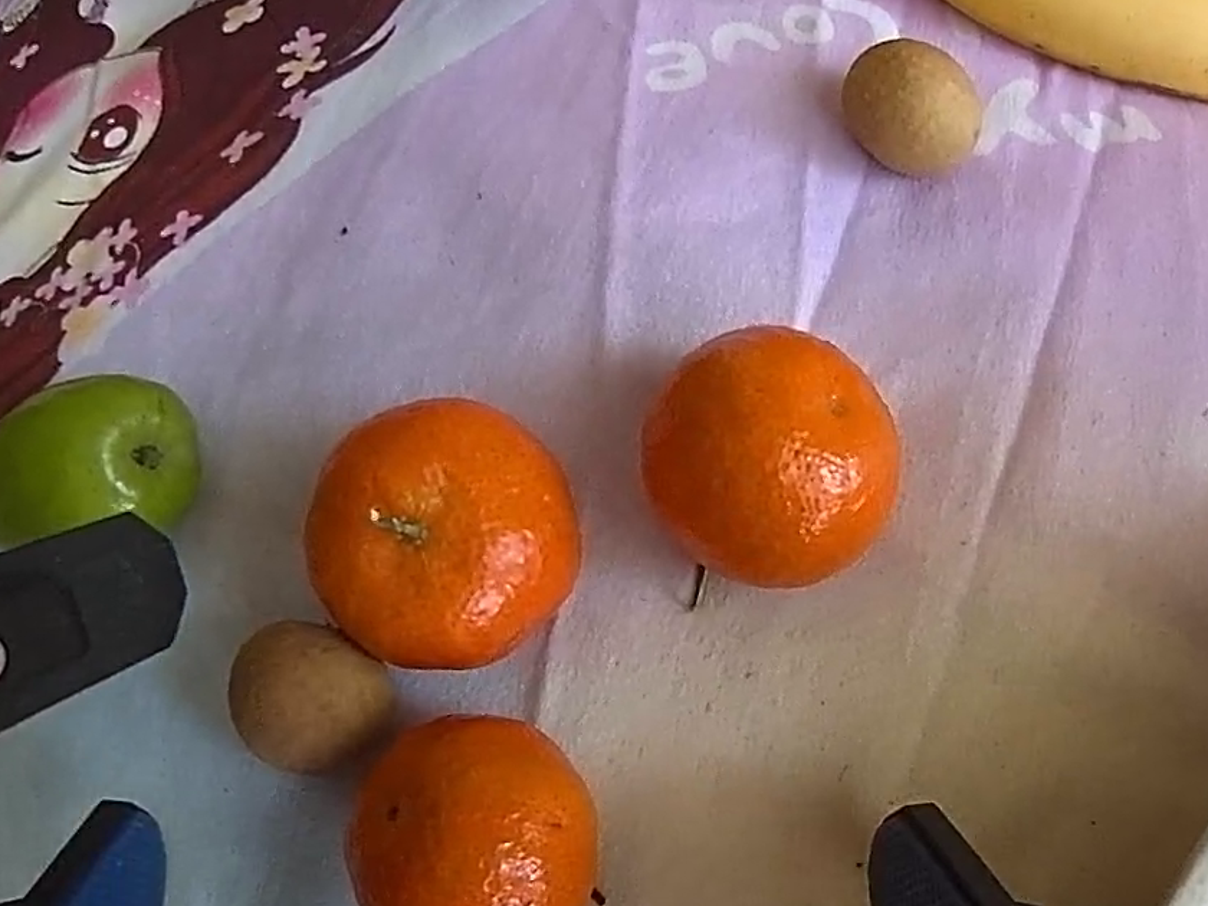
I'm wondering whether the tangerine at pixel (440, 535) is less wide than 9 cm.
Yes.
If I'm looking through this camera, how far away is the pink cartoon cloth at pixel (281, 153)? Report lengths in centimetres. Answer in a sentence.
The photo places the pink cartoon cloth at pixel (281, 153) at a depth of 18 cm.
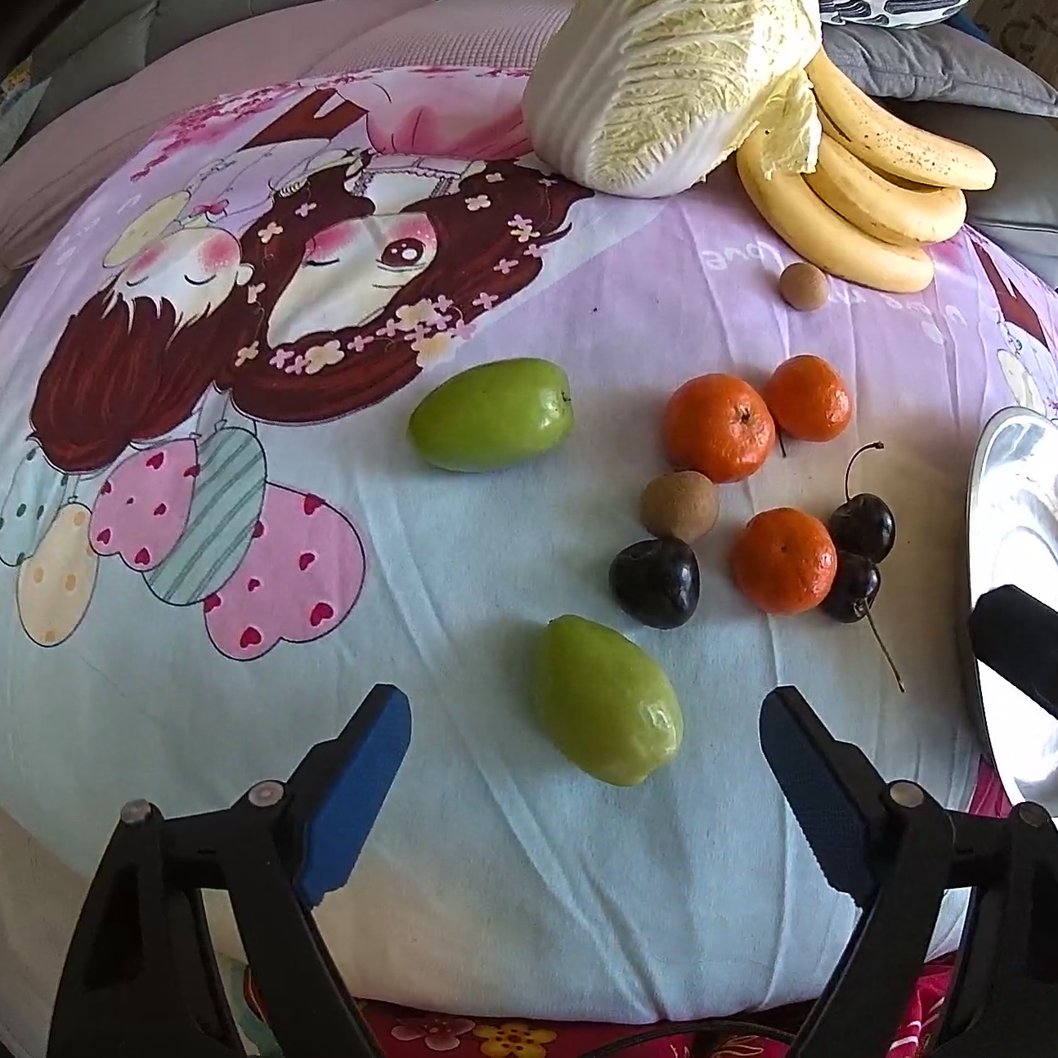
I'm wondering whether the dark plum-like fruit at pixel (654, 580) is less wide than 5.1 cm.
Yes.
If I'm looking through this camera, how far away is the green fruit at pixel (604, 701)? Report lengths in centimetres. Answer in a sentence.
The photo places the green fruit at pixel (604, 701) at a depth of 13 cm.
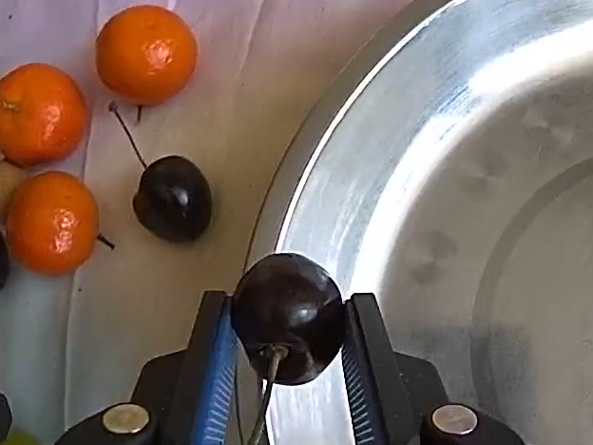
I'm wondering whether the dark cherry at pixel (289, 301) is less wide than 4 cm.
Yes.
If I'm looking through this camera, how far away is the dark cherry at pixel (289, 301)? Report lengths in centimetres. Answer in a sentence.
The photo places the dark cherry at pixel (289, 301) at a depth of 11 cm.
